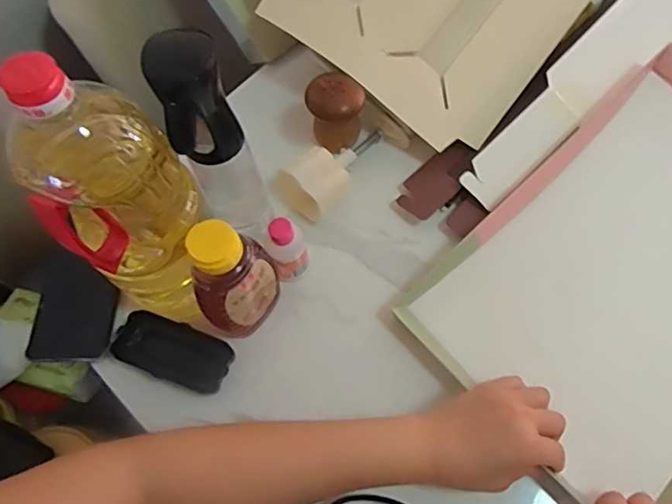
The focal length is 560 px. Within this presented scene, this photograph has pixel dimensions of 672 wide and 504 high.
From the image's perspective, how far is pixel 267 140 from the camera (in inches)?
29.63

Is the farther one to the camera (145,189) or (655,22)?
(655,22)

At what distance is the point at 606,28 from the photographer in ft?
2.004

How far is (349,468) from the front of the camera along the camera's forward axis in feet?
1.378

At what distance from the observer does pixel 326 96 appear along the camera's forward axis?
0.582 m

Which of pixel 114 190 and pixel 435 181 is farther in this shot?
pixel 435 181

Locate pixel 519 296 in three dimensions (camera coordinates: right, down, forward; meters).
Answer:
(0.218, 0.053, 0.648)

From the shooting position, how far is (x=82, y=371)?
26.05 inches

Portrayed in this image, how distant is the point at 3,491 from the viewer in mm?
338

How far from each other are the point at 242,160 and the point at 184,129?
0.129 metres

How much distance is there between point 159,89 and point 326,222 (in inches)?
9.96

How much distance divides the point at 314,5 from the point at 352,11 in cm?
4.2

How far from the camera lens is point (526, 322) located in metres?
0.637

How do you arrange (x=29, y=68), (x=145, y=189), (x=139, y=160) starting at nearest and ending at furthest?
(x=29, y=68) → (x=139, y=160) → (x=145, y=189)

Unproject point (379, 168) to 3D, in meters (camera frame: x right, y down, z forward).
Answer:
(0.050, -0.095, 0.631)

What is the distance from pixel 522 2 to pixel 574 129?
6.47 inches

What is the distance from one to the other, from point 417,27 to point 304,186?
223mm

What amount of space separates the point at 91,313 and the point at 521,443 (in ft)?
1.402

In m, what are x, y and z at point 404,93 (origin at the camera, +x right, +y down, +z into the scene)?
(0.075, -0.171, 0.600)

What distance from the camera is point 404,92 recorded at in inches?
23.64

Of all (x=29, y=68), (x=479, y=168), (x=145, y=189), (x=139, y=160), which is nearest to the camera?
(x=29, y=68)

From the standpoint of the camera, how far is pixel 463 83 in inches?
24.18

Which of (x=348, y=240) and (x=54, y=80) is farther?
(x=348, y=240)
